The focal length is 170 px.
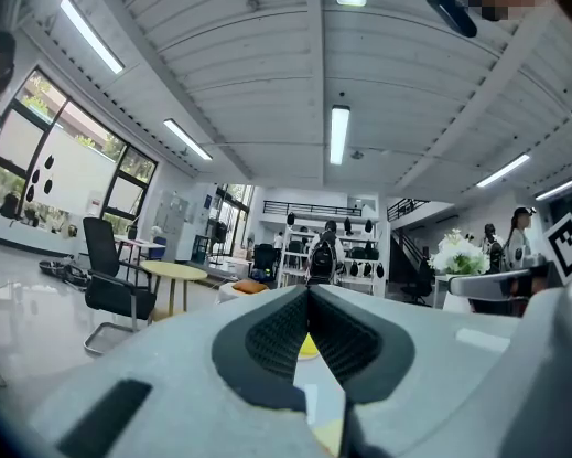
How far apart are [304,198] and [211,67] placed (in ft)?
13.606

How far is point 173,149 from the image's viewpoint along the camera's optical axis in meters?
3.471

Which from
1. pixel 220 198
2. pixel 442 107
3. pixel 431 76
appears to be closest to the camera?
pixel 431 76

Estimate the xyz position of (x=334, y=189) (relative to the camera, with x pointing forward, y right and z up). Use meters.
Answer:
(3.827, 1.173, 0.956)

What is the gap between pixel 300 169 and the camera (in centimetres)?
358.5

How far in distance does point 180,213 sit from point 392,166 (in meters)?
5.094

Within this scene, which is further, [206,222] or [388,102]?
[206,222]

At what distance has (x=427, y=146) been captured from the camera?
6.320 feet

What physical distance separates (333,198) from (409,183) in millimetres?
2341

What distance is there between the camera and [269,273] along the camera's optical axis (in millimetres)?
3504

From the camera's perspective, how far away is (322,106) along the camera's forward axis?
1.569 meters

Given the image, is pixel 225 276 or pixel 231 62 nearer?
pixel 231 62

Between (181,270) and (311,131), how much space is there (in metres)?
2.502

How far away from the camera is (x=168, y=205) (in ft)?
11.790

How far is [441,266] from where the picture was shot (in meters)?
0.380

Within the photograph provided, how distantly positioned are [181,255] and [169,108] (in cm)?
350.0

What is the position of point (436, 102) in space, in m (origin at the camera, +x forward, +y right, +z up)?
(1.149, 1.801, 1.480)

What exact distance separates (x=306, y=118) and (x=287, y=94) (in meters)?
0.484

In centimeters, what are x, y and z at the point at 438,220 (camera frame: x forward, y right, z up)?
(412.6, 490.4, 12.2)

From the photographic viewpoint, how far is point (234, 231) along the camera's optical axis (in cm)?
503.2

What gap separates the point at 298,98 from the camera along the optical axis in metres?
1.719

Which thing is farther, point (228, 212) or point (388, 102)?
point (228, 212)

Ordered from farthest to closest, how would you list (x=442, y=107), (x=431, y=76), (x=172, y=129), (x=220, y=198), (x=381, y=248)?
1. (x=220, y=198)
2. (x=381, y=248)
3. (x=172, y=129)
4. (x=442, y=107)
5. (x=431, y=76)
